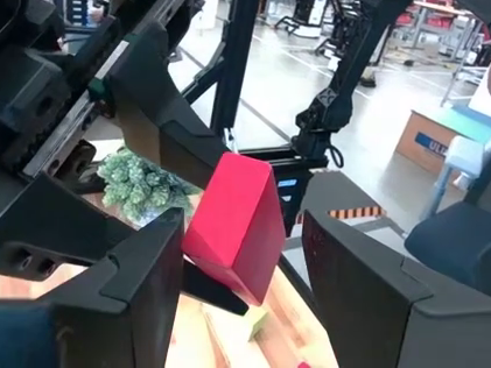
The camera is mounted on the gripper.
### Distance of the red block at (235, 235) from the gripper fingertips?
0.013m

